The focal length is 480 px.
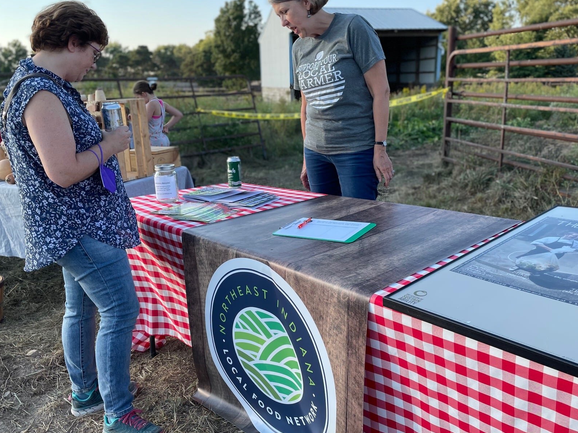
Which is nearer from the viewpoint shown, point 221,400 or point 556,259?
point 556,259

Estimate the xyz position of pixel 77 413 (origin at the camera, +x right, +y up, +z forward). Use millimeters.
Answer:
(-1002, -939, 2290)

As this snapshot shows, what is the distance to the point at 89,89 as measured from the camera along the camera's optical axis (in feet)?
39.8

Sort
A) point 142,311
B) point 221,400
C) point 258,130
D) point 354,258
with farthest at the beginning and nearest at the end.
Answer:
1. point 258,130
2. point 142,311
3. point 221,400
4. point 354,258

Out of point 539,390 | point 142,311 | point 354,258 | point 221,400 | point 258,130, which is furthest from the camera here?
point 258,130

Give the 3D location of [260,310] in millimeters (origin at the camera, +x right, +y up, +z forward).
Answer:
(-98, -331, 1676)

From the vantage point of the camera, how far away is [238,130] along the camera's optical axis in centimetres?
928

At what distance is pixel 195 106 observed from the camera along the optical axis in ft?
29.1

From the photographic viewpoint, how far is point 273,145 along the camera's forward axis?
9.35m

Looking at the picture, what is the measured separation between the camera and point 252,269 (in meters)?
1.66

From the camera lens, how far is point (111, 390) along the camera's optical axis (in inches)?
78.3

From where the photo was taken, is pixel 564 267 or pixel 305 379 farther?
pixel 305 379

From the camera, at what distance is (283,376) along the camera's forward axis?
1.65 meters

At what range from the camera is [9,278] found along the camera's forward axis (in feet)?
13.4

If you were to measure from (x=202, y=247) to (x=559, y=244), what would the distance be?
1.23m

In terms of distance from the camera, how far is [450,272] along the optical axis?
1.33 meters

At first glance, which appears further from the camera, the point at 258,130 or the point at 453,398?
the point at 258,130

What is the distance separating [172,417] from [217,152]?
6.89 metres

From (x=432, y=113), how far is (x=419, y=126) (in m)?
1.31

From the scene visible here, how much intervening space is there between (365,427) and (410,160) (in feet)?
25.0

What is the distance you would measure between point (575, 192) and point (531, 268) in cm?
396

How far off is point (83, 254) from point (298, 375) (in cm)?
90

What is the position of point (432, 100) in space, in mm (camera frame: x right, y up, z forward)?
(3789, 3078, 12478)
